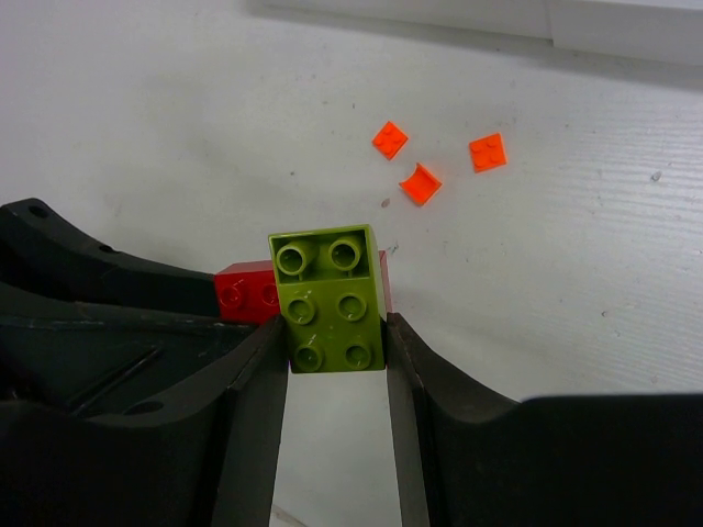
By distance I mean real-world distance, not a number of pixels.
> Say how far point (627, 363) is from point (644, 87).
~0.124 metres.
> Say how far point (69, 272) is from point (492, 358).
~0.198 metres.
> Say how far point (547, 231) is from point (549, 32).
~0.092 metres.
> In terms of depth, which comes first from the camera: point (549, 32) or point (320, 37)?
Point (549, 32).
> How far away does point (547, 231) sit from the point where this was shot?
~0.209 metres.
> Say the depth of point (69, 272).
~0.179 metres.
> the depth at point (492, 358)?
~0.220 metres.
